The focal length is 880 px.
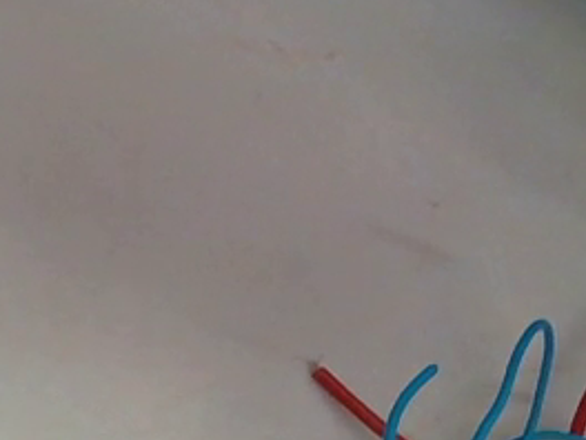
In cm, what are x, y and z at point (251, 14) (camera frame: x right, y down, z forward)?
(-1.0, -4.5, 19.8)

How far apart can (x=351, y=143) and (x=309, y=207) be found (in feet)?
0.066

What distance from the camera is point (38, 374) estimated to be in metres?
0.155

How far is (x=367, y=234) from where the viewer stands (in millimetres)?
200

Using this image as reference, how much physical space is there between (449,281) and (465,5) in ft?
0.237

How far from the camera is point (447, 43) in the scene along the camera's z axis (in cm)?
22.6

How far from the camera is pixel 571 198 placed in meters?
0.236

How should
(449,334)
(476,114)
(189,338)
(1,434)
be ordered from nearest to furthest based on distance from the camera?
(1,434) < (189,338) < (449,334) < (476,114)

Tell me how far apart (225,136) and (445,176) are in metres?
0.058

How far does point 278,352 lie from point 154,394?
2.9 cm

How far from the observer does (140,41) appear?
0.182 metres

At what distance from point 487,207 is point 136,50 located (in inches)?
3.69

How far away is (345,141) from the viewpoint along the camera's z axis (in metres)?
0.203

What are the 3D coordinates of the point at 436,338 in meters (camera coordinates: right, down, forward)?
(0.032, 0.027, 0.203)

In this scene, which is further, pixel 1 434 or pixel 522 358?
pixel 522 358

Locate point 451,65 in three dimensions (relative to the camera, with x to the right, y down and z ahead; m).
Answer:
(0.038, -0.038, 0.225)

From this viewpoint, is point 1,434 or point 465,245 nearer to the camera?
point 1,434

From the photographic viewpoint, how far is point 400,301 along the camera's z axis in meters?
0.200

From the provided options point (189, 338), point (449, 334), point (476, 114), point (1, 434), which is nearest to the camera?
point (1, 434)

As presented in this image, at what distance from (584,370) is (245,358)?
95mm

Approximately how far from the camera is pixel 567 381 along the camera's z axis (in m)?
0.220

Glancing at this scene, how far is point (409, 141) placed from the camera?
0.697ft
